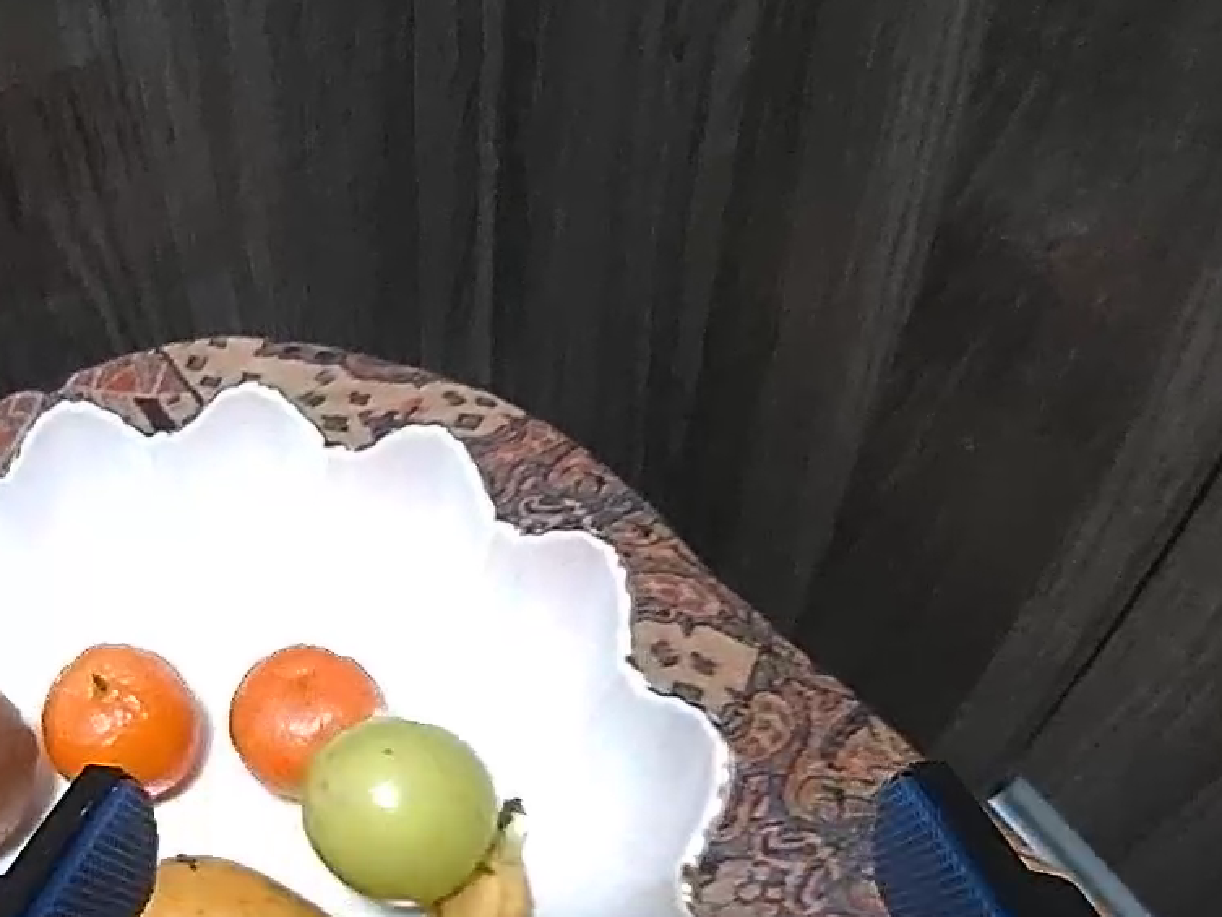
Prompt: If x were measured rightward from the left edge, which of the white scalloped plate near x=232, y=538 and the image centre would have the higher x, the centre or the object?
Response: the centre

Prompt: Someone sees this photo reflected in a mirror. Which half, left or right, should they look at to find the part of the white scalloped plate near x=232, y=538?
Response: right

